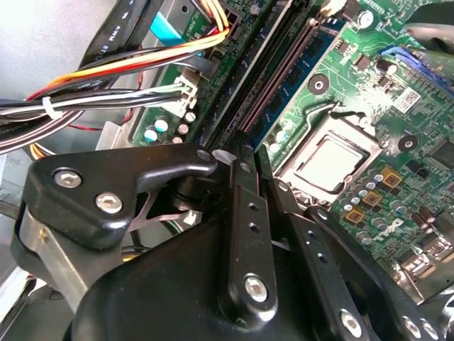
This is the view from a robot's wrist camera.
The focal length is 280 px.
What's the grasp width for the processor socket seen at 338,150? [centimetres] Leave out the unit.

5.6

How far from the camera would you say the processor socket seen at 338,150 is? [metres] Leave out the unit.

0.178

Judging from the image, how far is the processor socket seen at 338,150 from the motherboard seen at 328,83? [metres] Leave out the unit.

0.043

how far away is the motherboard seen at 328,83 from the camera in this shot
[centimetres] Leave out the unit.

16.1

